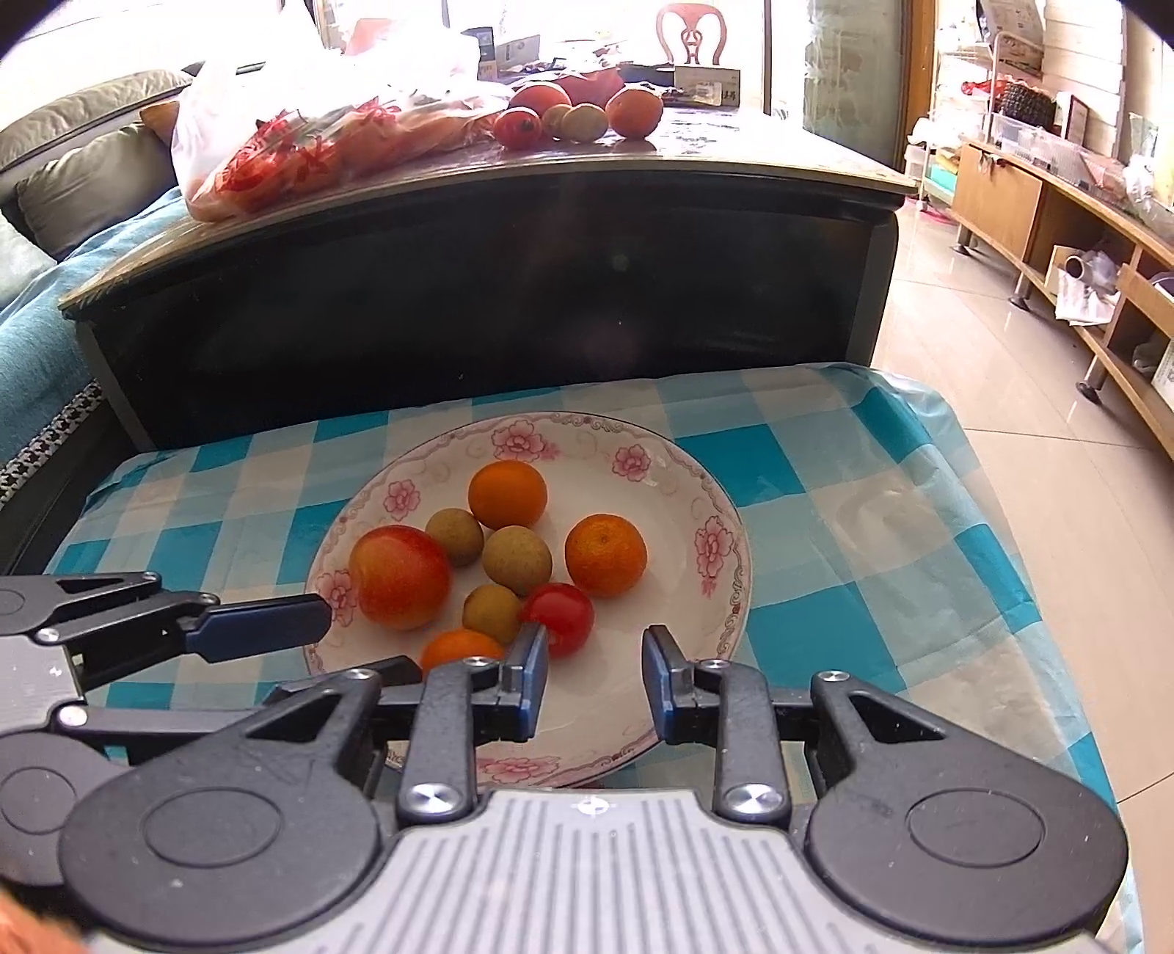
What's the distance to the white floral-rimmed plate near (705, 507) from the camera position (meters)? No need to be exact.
0.21 m
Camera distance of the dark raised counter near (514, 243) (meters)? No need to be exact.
0.26 m
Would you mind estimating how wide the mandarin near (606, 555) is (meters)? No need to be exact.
0.03 m
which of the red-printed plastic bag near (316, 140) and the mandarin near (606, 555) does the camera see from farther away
the red-printed plastic bag
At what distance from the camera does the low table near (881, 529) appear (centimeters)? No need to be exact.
22 cm
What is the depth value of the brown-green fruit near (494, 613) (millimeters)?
196 mm
